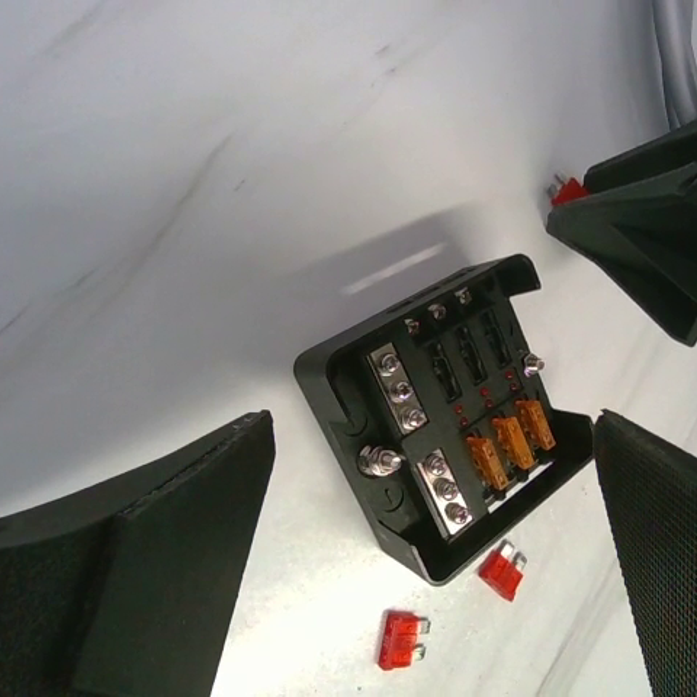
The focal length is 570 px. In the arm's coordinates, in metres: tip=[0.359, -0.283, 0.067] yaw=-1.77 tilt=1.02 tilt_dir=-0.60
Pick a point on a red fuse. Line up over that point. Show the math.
Red fuse: at (401, 646)
Where the gripper would land: (350, 409)
Offset right in the image ≈ 0.029 m
Offset up in the image ≈ -0.091 m
Image right, in the arm's axes = (cos(yaw), sin(yaw)) = (cos(-1.77), sin(-1.77)) = (-0.198, -0.980)
Image up, in the arm's axes = (-sin(yaw), cos(yaw)) = (0.980, -0.198)
Move = offset right · image right + offset up · image up = 0.029 · (-0.198, -0.980) + (-0.091) · (0.980, -0.198) = (-0.095, -0.010) m
New position = tip + move = (0.359, -0.283) + (-0.095, -0.010) = (0.264, -0.293) m
Distance to move = √((-0.095)² + (-0.010)²) = 0.096 m
Already lined up (within 0.02 m)? 0.096 ≥ 0.02, so no
